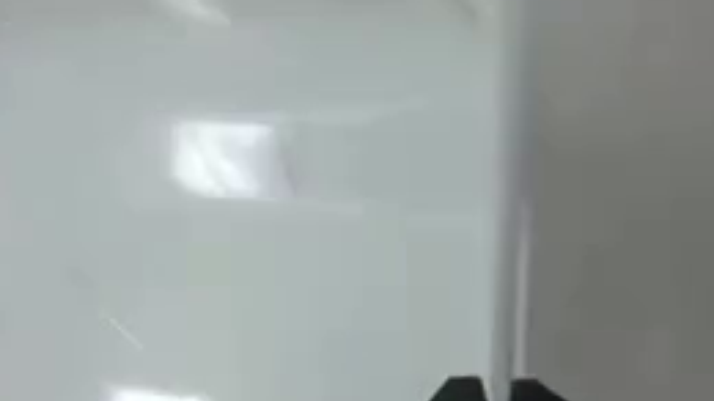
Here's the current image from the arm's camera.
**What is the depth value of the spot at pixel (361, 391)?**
8.8 inches.

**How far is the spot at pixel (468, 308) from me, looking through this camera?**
9.0 inches.

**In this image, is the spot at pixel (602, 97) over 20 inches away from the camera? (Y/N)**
N.

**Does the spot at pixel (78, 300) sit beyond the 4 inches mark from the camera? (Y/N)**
Y.

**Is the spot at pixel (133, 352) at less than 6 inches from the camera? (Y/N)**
N.

